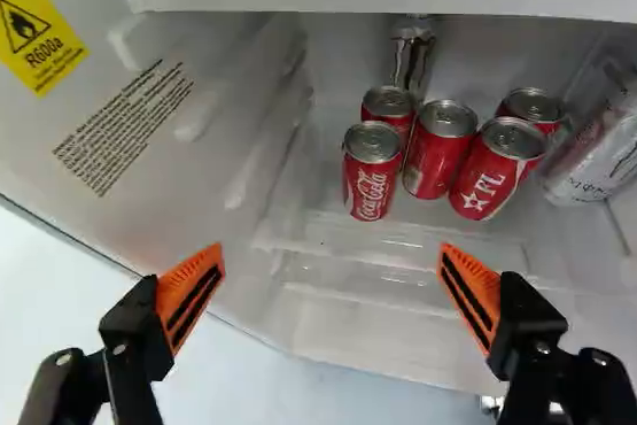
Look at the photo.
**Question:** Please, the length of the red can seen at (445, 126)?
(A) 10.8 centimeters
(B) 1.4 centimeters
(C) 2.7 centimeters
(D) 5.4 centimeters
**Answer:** A

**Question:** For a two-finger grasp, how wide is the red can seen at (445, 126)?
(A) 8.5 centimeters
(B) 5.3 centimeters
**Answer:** B

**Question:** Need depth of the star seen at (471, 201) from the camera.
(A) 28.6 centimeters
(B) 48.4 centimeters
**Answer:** A

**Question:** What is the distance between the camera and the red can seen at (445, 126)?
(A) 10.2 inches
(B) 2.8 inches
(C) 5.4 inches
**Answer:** A

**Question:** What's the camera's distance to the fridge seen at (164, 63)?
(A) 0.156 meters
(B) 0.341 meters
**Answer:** A

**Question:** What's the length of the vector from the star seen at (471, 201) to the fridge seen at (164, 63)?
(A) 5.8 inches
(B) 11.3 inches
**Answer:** B

